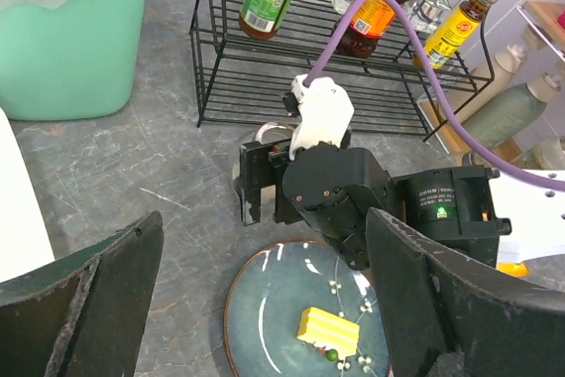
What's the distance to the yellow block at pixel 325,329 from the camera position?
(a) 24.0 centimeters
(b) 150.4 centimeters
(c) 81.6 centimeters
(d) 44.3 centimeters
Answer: d
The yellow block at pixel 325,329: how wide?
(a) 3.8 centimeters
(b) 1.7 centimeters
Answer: a
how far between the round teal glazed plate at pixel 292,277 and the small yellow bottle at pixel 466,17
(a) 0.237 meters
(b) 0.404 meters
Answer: b
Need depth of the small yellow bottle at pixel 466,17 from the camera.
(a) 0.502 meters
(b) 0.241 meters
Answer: a
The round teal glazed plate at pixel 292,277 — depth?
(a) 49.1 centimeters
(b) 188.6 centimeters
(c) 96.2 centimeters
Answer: a
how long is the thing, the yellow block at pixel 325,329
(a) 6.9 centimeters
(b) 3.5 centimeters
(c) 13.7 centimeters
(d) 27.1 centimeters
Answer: a
